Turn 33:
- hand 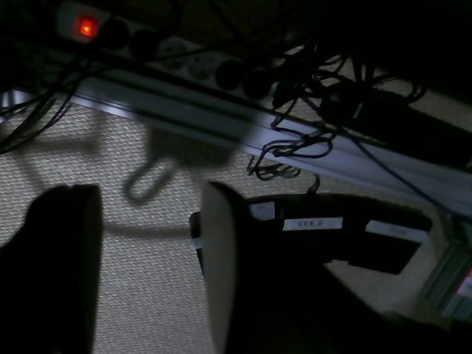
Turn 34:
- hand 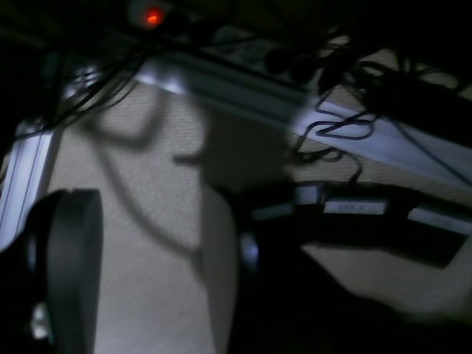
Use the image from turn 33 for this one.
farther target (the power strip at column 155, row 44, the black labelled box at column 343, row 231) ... the black labelled box
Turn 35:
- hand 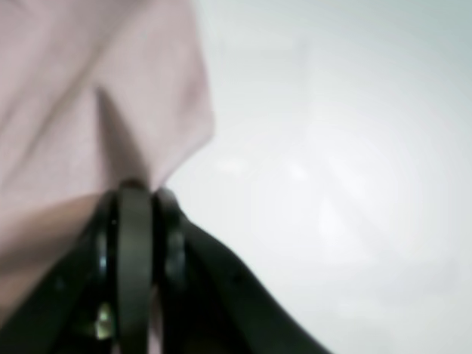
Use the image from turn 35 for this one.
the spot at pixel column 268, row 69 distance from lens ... 158 mm
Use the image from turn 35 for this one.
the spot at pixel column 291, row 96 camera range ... 160 mm
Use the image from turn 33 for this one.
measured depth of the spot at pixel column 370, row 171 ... 633 mm
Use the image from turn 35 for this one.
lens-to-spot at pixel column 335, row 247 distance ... 163 mm
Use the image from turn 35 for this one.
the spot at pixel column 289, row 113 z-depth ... 160 mm
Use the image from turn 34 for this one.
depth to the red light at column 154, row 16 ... 651 mm
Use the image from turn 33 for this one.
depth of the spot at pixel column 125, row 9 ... 563 mm
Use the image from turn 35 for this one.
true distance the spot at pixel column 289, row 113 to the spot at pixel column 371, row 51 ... 40 mm
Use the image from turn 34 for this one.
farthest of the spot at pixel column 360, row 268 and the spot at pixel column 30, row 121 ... the spot at pixel column 360, row 268
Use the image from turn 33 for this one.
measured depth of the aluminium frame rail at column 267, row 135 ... 605 mm
